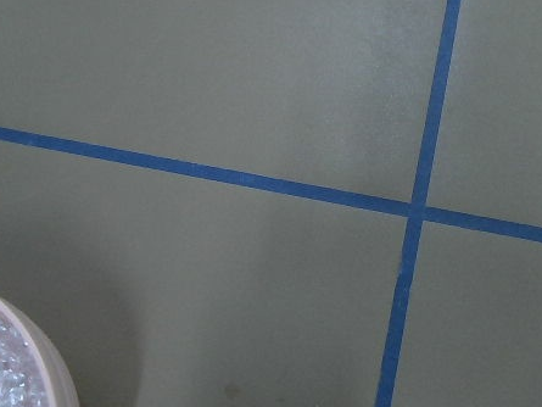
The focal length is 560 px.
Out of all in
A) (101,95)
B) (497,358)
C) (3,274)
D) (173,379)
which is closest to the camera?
(497,358)

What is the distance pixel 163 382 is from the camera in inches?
14.66

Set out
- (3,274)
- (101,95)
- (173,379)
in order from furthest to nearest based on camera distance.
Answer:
(101,95)
(3,274)
(173,379)

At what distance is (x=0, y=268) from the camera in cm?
40.9

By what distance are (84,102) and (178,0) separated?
11.0cm

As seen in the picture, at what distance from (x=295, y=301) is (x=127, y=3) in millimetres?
275

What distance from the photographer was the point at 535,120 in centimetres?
38.9

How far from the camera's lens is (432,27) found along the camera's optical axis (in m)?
0.418

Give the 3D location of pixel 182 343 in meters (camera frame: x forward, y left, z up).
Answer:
(0.378, 0.059, -0.093)

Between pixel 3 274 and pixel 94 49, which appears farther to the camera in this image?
pixel 94 49

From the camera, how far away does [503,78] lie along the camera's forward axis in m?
0.400

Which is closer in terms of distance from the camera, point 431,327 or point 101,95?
point 431,327

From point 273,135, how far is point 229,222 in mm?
71

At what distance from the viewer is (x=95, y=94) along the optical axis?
438 millimetres

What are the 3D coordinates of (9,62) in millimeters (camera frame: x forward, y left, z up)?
(456, 208, 112)

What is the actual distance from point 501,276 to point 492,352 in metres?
0.050

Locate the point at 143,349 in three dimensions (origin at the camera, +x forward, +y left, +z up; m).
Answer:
(0.380, 0.085, -0.097)

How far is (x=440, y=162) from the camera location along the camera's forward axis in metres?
0.389

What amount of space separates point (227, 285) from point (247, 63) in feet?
0.553

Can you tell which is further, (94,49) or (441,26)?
(94,49)

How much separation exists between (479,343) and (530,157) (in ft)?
0.434

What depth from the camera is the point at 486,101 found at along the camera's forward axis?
397 mm

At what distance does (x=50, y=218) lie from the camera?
414 millimetres
